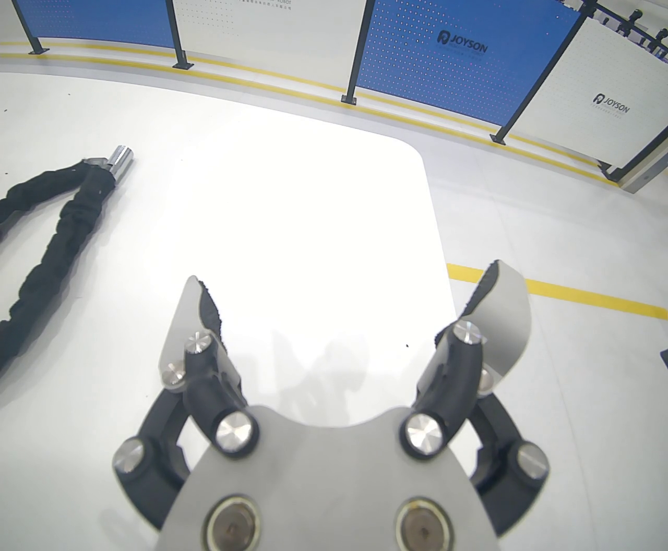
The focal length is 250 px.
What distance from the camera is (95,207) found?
235mm

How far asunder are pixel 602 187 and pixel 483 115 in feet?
4.320

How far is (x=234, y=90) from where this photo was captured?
1947mm

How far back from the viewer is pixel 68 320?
186 mm

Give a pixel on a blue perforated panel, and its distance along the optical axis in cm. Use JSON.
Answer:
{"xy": [460, 68], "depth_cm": 180.3}

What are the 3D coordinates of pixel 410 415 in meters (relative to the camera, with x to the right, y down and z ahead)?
(0.019, 0.036, 0.058)

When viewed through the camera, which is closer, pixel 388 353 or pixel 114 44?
pixel 388 353

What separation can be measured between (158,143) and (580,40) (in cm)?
272.0

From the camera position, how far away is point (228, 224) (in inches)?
10.42

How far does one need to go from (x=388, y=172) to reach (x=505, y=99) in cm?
237.9

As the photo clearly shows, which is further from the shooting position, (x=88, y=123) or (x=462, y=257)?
(x=462, y=257)

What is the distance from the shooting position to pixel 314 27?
5.602ft

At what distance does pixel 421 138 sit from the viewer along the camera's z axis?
6.627 feet

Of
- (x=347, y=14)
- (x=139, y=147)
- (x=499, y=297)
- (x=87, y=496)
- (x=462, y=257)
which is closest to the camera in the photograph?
(x=499, y=297)

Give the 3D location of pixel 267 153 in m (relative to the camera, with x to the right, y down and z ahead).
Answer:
(-0.089, -0.155, 0.343)

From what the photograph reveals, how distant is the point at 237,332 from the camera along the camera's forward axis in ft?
0.675

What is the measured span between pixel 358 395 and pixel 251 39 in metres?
2.517

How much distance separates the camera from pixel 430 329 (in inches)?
9.43

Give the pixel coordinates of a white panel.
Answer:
(600, 104)
